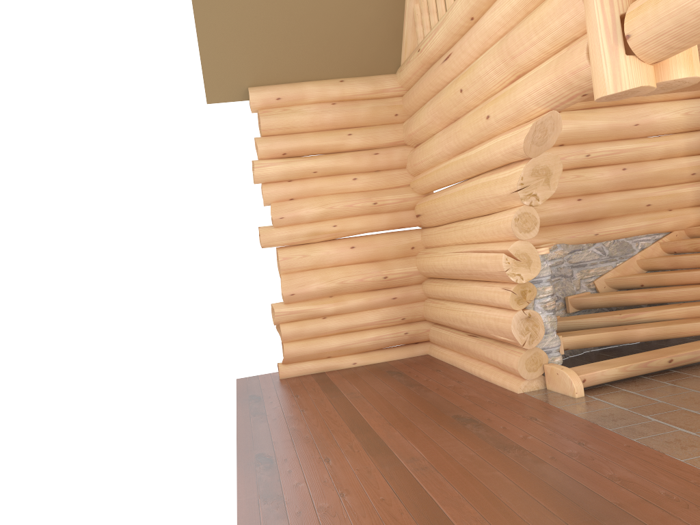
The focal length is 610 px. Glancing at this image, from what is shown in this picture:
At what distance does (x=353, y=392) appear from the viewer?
7577mm

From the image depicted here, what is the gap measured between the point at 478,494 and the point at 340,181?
593 cm

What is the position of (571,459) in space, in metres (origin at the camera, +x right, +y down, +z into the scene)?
(1.64, 1.46, 4.49)

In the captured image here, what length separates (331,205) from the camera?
9.16 meters

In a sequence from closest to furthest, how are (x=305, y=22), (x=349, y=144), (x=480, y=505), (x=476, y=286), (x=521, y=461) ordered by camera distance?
(x=480, y=505), (x=521, y=461), (x=476, y=286), (x=305, y=22), (x=349, y=144)

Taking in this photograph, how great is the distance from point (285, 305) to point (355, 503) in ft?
16.6

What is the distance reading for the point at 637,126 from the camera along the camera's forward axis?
8.02 m

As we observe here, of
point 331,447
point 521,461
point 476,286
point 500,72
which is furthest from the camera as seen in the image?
point 476,286

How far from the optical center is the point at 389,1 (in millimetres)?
8703

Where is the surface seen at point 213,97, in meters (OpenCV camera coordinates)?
(-2.02, -2.45, 8.99)

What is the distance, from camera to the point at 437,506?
4016 mm

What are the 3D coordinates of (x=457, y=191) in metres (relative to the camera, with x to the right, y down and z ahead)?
(1.36, -0.89, 7.66)

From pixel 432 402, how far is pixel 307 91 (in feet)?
16.4

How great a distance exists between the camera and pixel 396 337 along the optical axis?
9363 mm

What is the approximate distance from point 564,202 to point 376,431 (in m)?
4.08

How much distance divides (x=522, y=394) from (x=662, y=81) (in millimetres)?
3449

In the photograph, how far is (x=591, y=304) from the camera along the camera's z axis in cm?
778

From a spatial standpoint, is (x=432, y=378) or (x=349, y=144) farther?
(x=349, y=144)

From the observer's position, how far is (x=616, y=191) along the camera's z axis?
8114 mm

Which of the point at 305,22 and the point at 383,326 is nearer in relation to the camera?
the point at 305,22

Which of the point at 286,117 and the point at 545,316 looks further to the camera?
the point at 286,117

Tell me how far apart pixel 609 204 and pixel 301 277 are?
14.5 feet

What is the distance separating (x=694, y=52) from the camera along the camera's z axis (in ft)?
14.1
